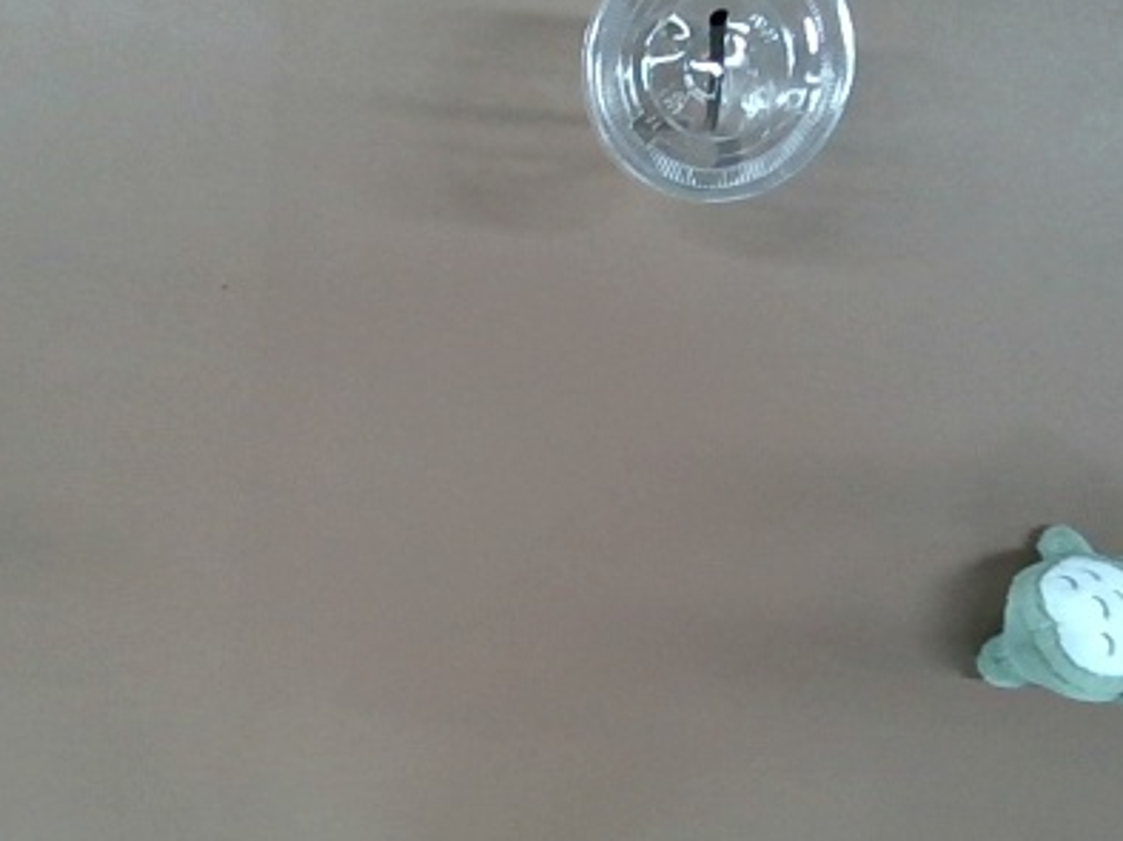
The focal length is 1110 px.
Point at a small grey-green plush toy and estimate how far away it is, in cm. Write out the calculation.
Pixel: (1098, 628)
Edge pixels: (1084, 701), (1114, 556)
Size in the image = √((1114 − 1084)² + (701 − 556)²) = 148 px
Physical size ≈ 7.6 cm
Depth = focal length × physical size ÷ size in the image = 1110 × 7.6 ÷ 148 = 57.0 cm
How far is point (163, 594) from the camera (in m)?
0.635
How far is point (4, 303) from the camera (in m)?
0.589
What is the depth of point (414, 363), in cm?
58.8
